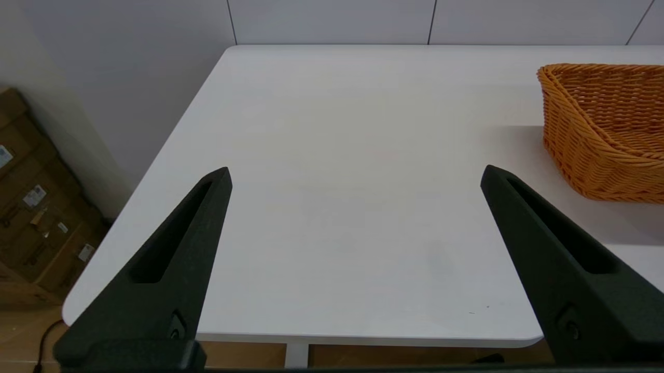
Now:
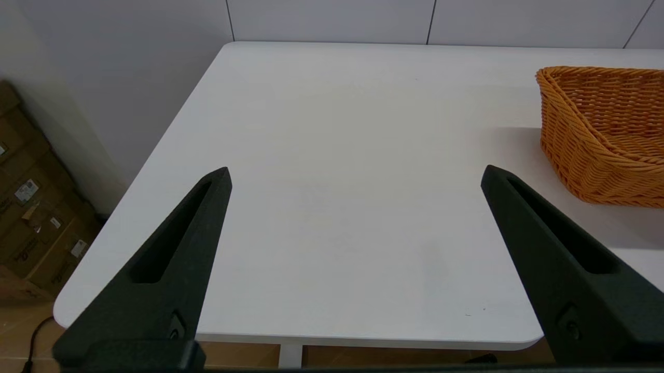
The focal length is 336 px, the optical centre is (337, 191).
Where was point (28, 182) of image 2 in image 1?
[36, 188]
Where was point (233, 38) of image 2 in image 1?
[235, 42]
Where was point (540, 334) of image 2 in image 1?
[541, 334]
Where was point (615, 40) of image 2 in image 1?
[618, 36]
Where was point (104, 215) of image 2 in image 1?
[109, 219]
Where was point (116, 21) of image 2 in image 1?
[120, 27]
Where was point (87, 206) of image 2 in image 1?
[94, 210]
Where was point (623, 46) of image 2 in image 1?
[626, 43]
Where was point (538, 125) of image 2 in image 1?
[541, 123]
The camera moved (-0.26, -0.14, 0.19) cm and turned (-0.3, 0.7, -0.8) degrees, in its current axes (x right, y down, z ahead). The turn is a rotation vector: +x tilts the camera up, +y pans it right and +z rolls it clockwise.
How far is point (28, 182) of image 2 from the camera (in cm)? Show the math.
In image 1: (36, 188)
Lens distortion: small
With the camera's turn undone = (36, 188) rotated by (0.3, -0.7, 0.8) degrees = (29, 182)
Parallax in x = 29 - 28 = 1 px, too small to triangulate
Estimated depth ≈ 77.3 cm
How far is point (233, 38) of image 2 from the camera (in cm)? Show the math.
In image 1: (235, 42)
Lens distortion: small
With the camera's turn undone = (235, 42) rotated by (0.3, -0.7, 0.8) degrees = (232, 38)
Parallax in x = 232 - 233 = -1 px, too small to triangulate
Estimated depth ≈ 66.0 cm
